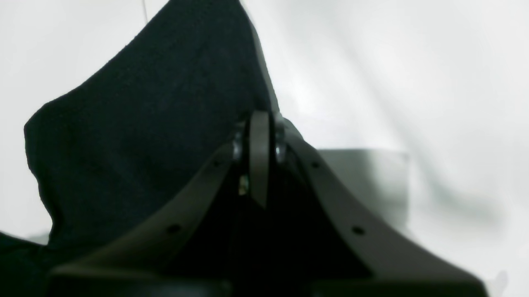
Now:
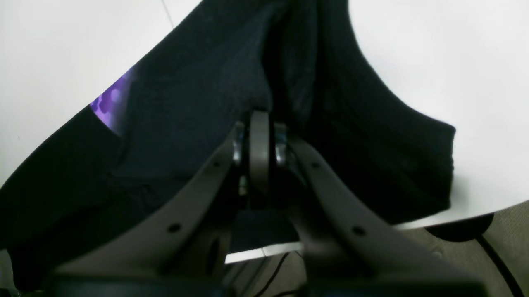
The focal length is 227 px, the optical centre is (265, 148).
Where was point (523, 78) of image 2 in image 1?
out of view
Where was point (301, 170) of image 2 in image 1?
on the gripper
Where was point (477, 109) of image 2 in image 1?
out of view
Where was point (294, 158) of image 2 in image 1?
on the gripper
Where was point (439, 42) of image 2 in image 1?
out of view
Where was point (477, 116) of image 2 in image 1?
out of view
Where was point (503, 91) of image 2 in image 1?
out of view
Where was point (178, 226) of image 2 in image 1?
on the gripper
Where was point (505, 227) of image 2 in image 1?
out of view
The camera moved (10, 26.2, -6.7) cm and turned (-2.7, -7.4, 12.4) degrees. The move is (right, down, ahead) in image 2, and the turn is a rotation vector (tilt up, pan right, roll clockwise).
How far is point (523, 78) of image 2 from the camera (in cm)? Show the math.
Same point in image 1: out of view, so can't triangulate
Estimated depth ~ 13.2 cm
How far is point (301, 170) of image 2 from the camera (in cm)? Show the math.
Same point in image 1: it moves with the camera, so can't triangulate
Estimated depth ~ 8.4 cm
